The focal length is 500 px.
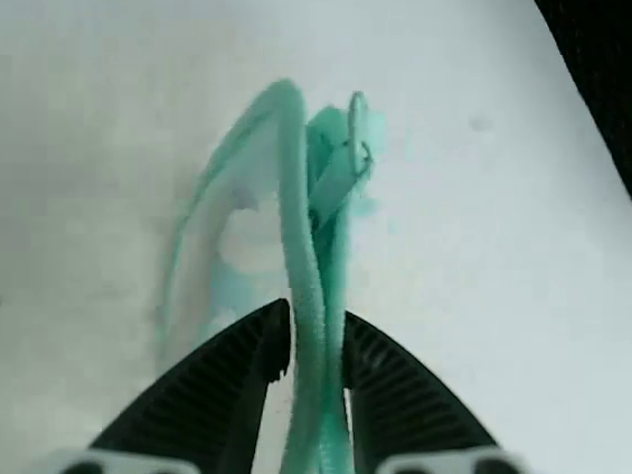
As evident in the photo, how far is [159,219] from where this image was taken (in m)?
0.31

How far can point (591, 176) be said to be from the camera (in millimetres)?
409

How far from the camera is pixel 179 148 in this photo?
12.31 inches

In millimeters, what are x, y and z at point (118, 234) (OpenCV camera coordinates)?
(-116, -1, 298)

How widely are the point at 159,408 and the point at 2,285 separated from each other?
23.4 cm

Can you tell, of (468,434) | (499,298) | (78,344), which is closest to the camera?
(468,434)

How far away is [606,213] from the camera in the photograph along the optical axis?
41.2 centimetres

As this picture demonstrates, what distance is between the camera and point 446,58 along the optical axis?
1.229 feet

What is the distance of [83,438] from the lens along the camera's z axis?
0.28 metres

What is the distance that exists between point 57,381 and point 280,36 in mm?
250

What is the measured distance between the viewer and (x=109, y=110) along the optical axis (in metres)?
0.30

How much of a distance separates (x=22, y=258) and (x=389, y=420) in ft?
0.85

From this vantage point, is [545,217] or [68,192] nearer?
[68,192]

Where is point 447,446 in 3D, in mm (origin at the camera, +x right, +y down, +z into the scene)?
(21, 34, 82)

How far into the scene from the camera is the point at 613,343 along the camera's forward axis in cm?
40.8

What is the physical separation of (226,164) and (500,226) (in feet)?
0.69

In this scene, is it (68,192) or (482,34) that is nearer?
(68,192)
